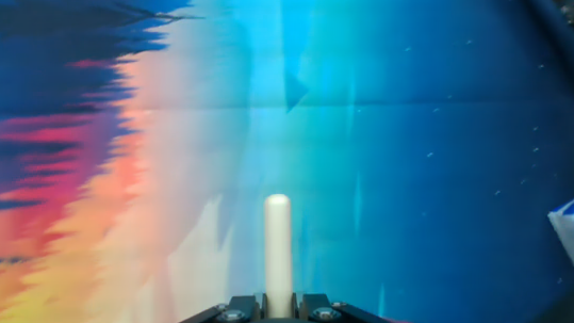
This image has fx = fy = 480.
what is distance of the point at [76, 189] to the camera
I need it in mm.
=> 377 mm
Estimate the distance between the camera and the point at [536, 89]. I need it in mm.
=> 447 mm
Give the depth of the point at [406, 309] relative to the camera. I need it in mm.
=> 397 mm
